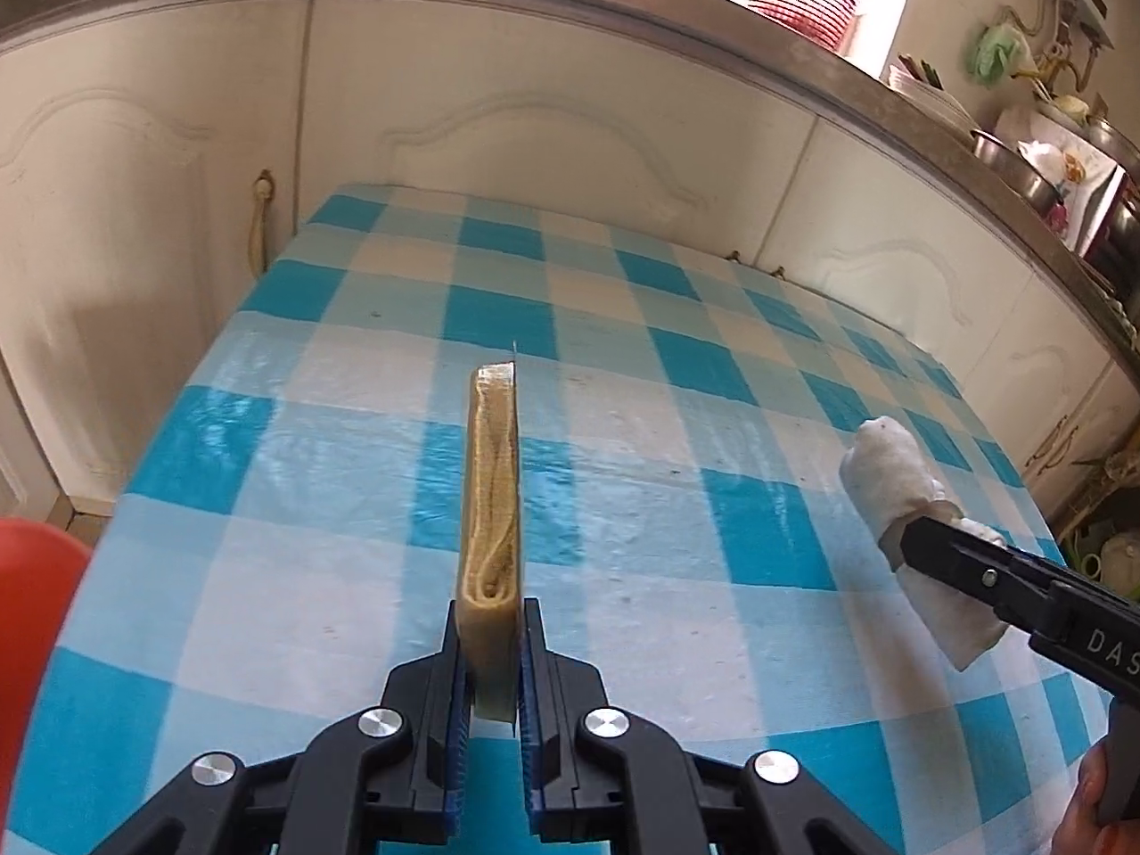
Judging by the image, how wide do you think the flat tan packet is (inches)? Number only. 0.4
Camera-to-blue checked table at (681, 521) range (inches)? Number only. 7.6
